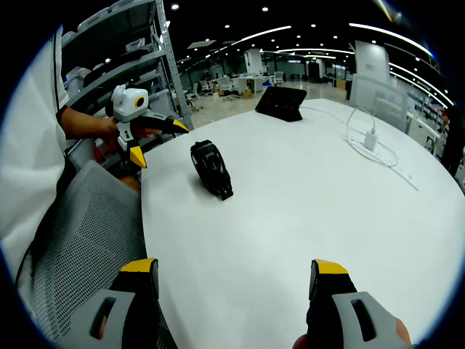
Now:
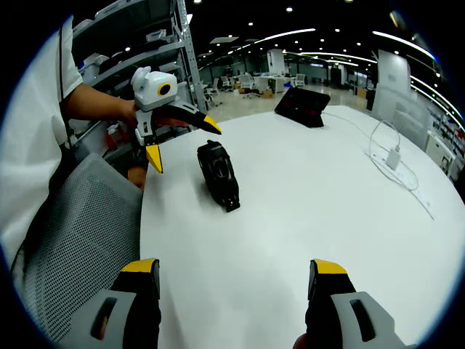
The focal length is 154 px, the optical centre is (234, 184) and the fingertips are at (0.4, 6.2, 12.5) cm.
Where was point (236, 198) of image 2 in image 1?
[229, 187]
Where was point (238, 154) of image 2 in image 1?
[226, 151]
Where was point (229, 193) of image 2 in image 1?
[223, 184]
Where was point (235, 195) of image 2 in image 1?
[228, 185]
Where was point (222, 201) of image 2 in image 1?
[217, 191]
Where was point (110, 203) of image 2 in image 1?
[111, 207]
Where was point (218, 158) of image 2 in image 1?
[210, 153]
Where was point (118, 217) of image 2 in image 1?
[120, 221]
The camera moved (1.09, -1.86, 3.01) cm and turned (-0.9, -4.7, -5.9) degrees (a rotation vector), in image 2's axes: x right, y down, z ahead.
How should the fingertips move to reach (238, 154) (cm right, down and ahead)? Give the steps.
Same point in image 1: (226, 151)
Lens distortion: small
With the camera's turn undone = (226, 151) rotated by (0.9, 4.7, 5.9) degrees = (242, 148)
Parallax in y = 148 - 154 = -6 px, too small to triangulate
Estimated depth ≈ 34.7 cm
Right of the camera ≈ 1.0 cm
Down from the camera ≈ -6.9 cm
From the fingertips = (right, down, depth) - fingertips = (1.0, -6.9, 34.7) - (0.4, 6.2, 12.5) = (0.6, -13.1, 22.2) cm
Between the fingers? no
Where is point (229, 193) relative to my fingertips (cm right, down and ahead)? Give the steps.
Same point in image 1: (223, 184)
Lens distortion: small
With the camera's turn undone = (223, 184) rotated by (0.9, 4.7, 5.9) degrees = (236, 181)
Parallax in y = 181 - 193 = -12 px
Pixels from centre = 181 - 184 = -3 px
Depth = (focal length · move down - pixels from centre · move ahead) / parallax = (154 · (-1.86) - (-3) · 3.01) / (-12) = (-286.44 - (-9.03)) / (-12) = -277.41 / (-12) = 23.1 cm
Right of the camera ≈ -0.6 cm
Down from the camera ≈ 1.4 cm
From the fingertips = (right, down, depth) - fingertips = (-0.6, 1.4, 23.1) - (0.4, 6.2, 12.5) = (-1.0, -4.8, 10.6) cm
Between the fingers? no
